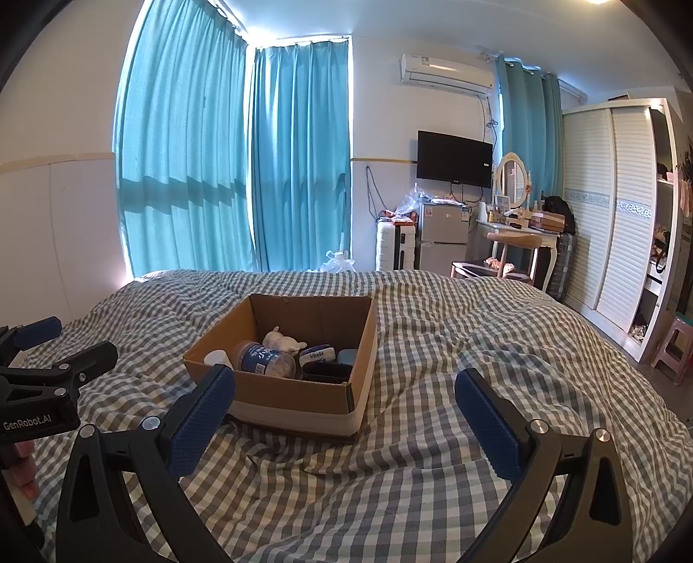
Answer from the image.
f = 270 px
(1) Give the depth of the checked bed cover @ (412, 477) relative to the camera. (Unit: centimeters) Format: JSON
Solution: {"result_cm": 19.5}
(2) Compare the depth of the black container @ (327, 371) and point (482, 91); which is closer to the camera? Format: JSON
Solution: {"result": "black container @ (327, 371)"}
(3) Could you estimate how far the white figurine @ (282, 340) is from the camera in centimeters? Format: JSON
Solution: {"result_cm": 41.8}
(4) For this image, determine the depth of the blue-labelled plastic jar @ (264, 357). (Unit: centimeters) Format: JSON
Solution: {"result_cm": 35.7}
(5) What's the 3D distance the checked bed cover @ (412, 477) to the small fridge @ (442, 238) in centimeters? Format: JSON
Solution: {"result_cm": 200.2}
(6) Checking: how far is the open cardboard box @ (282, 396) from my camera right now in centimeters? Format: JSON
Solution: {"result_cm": 26.0}
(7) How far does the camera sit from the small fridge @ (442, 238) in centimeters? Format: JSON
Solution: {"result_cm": 198.1}
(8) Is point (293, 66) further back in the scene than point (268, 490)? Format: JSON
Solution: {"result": true}
